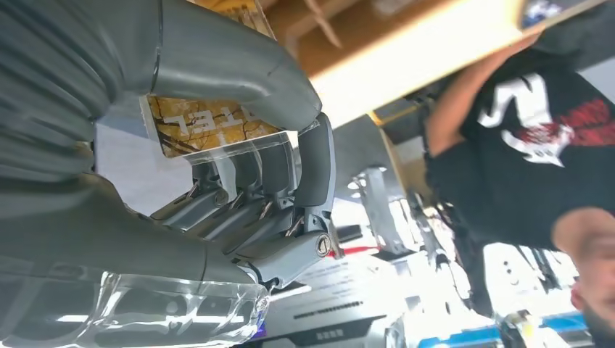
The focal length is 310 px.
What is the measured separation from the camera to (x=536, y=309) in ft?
4.68

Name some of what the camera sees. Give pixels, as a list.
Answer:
- gold patterned card [211,123]
